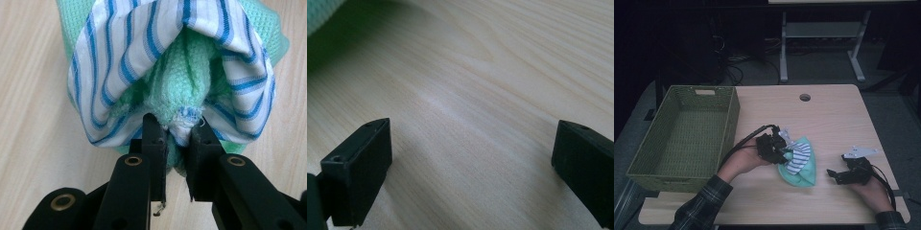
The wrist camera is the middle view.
**Which is at a greater distance from the camera, pixel (x=557, y=68) or pixel (x=487, y=130)?
A: pixel (x=557, y=68)
B: pixel (x=487, y=130)**
A

**Work out how far pixel (x=356, y=185) is from the camera's viewpoint.
A: 6 cm
B: 11 cm**
A

**Depth of pixel (x=321, y=83) minus depth of pixel (x=602, y=139)?
A: 5 cm
B: 17 cm
C: 9 cm
D: 32 cm**
A

**How far does the camera sit from pixel (x=505, y=168)?
A: 10 cm
B: 15 cm**
A

**Say how far pixel (x=602, y=139) is from pixel (x=321, y=83).
A: 15 cm
B: 8 cm**
A

**What's the camera depth reading for pixel (x=414, y=165)?
A: 7 cm
B: 10 cm**
B

**So how far is pixel (x=487, y=130) from pixel (x=505, y=168)?
A: 2 cm
B: 1 cm**
A

